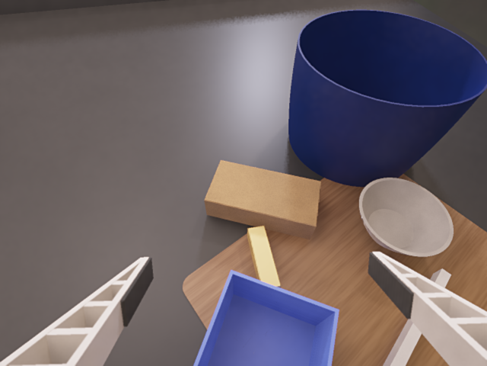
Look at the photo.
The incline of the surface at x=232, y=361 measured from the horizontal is 0 degrees.
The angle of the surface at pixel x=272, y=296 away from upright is 0 degrees.
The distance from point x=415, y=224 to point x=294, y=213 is 131 millimetres.
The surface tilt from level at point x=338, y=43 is 87 degrees.
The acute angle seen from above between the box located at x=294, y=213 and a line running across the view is 15 degrees.
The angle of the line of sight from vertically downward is 36 degrees.
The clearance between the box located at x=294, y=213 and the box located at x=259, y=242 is 6 millimetres.
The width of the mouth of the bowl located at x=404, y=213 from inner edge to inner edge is 80 millimetres.
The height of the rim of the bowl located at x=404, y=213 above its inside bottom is 30 millimetres.
